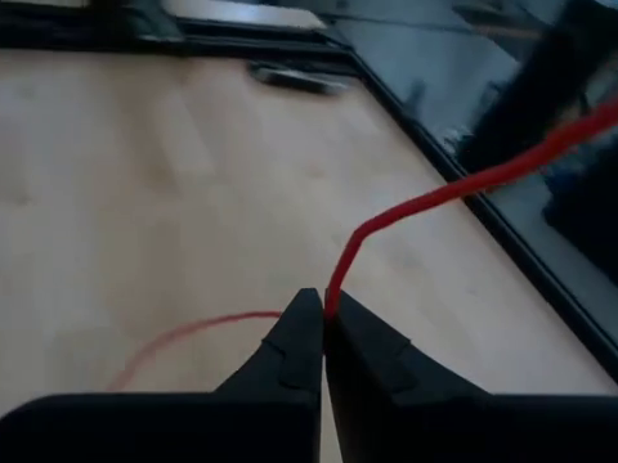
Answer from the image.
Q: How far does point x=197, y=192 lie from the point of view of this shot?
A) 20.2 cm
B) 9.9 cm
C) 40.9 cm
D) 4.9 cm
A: C) 40.9 cm
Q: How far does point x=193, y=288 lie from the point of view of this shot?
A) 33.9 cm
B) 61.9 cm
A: A) 33.9 cm
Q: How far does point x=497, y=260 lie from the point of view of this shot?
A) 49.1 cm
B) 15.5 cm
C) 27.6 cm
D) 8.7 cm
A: A) 49.1 cm
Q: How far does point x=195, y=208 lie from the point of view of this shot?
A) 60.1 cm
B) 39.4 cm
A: B) 39.4 cm
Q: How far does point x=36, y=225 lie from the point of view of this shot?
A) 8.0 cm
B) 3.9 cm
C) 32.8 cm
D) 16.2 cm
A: C) 32.8 cm
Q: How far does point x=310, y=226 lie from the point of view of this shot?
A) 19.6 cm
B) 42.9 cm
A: B) 42.9 cm
